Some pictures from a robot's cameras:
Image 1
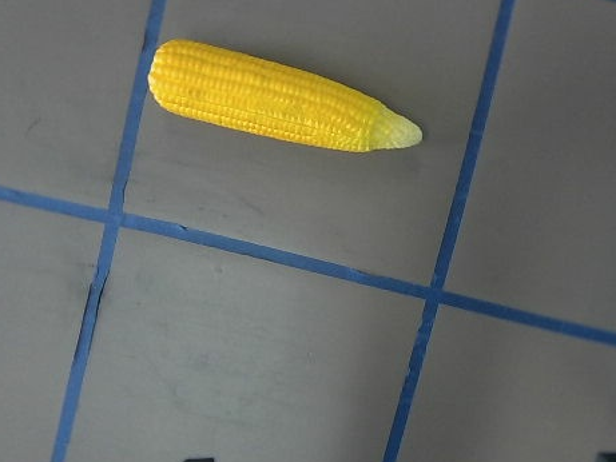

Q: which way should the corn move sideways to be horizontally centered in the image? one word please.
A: Right
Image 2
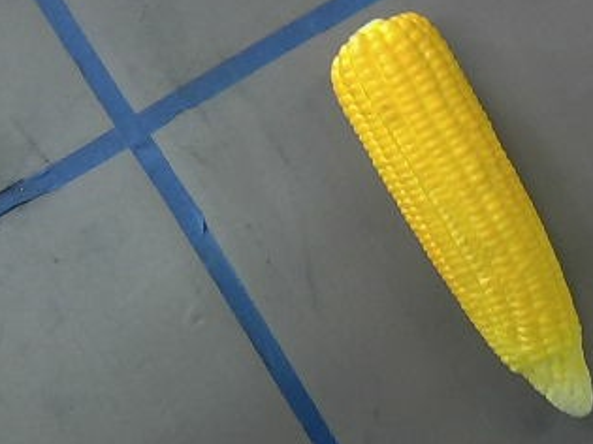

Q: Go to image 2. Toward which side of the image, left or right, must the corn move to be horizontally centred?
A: Left
